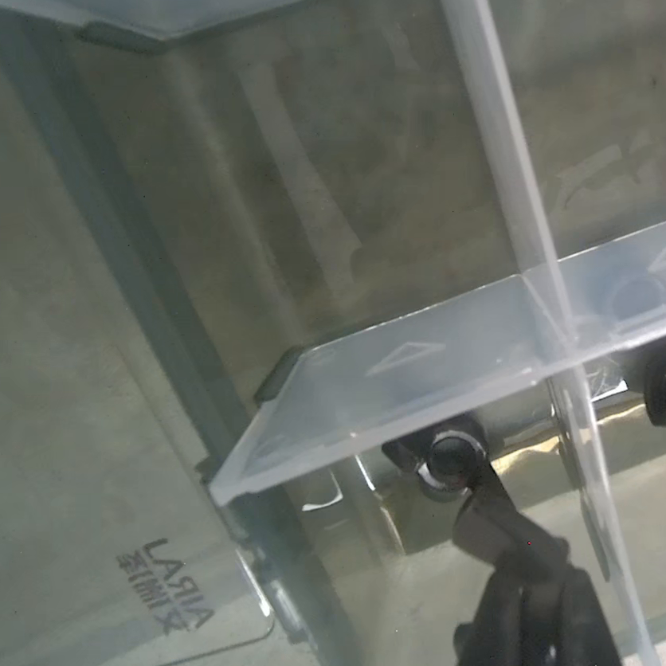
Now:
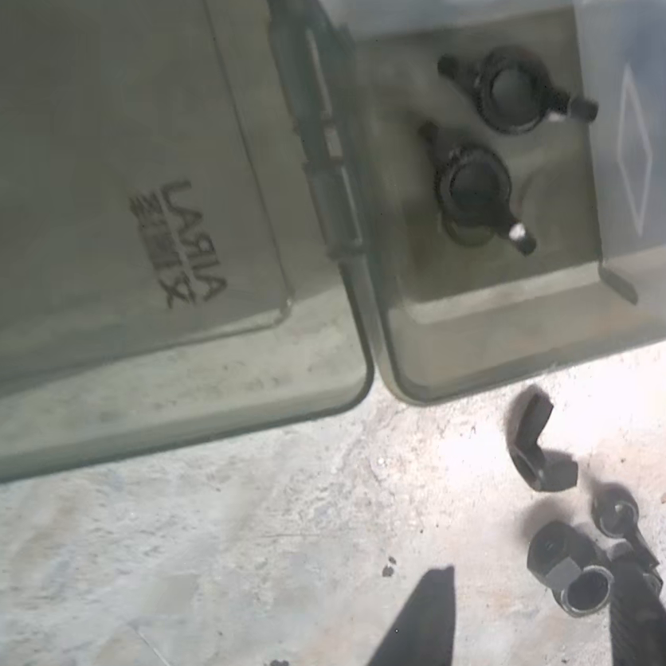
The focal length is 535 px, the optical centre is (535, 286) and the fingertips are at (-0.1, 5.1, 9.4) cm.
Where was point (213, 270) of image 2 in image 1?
[199, 603]
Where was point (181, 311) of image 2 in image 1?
[178, 636]
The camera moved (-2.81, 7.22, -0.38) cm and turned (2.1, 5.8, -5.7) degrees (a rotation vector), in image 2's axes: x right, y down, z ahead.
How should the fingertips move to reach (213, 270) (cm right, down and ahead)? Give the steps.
Same point in image 1: (199, 603)
Lens distortion: small
Corrected for the turn = (199, 603) rotated by (-2.1, -5.8, 5.7) degrees = (74, 615)
Shift in y = 615 − 270 = 345 px
Pixels from centre = 615 − 286 = 329 px
Depth = (focal length × move down − pixels from centre × move ahead) / shift = (535 × 7.22 − 329 × (-0.38)) / 345 = (3862.7 − (-125.02)) / 345 = 3987.72 / 345 = 11.6 cm
Right of the camera = (x − centre x) × depth / focal length = (213 − 535) × 11.6 / 535 = -7.0 cm
Down from the camera = (y − centre y) × depth / focal length = (270 − 286) × 11.6 / 535 = -0.3 cm
Offset = (right, down, depth) − fingertips = (-7.0, -0.3, 11.6) − (-0.1, 5.1, 9.4) = (-6.9, -5.4, 2.2) cm
If I closed now, would that point be between the fingertips? no
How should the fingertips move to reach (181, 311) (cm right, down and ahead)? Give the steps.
Same point in image 1: (178, 636)
Lens distortion: small
Corrected for the turn = (178, 636) rotated by (-2.1, -5.8, 5.7) degrees = (44, 651)
Shift in y = 651 − 311 = 340 px
Pixels from centre = 651 − 286 = 365 px
Depth = (focal length × move down − pixels from centre × move ahead) / shift = (535 × 7.22 − 365 × (-0.38)) / 340 = (3862.7 − (-138.7)) / 340 = 4001.4 / 340 = 11.8 cm
Right of the camera = (x − centre x) × depth / focal length = (181 − 535) × 11.8 / 535 = -7.8 cm
Down from the camera = (y − centre y) × depth / focal length = (311 − 286) × 11.8 / 535 = 0.6 cm
Offset = (right, down, depth) − fingertips = (-7.8, 0.6, 11.8) − (-0.1, 5.1, 9.4) = (-7.7, -4.5, 2.4) cm
If I closed now, would that point be between the fingertips? no
